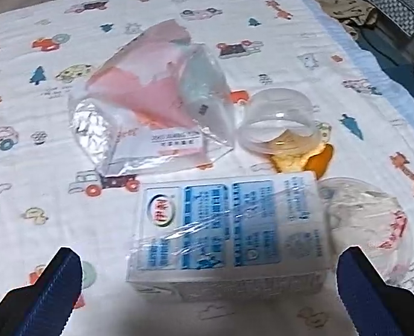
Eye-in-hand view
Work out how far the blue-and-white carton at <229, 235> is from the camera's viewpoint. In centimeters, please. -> 19.6 cm.
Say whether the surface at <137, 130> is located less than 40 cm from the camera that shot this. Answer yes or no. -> Yes.
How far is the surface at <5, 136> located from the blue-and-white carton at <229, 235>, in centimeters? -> 22.2 cm.
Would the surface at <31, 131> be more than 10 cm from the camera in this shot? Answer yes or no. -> Yes.
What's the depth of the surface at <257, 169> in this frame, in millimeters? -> 290 mm.
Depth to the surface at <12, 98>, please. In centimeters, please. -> 32.3 cm.
